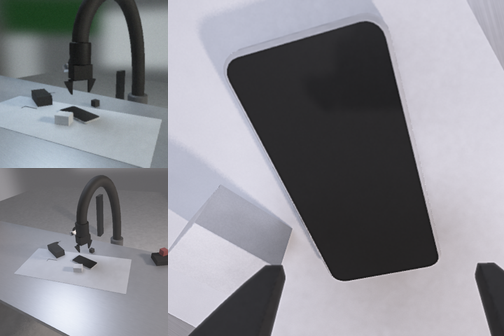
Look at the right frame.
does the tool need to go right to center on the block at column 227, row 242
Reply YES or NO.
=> NO
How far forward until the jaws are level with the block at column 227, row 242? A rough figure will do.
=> 4 centimeters
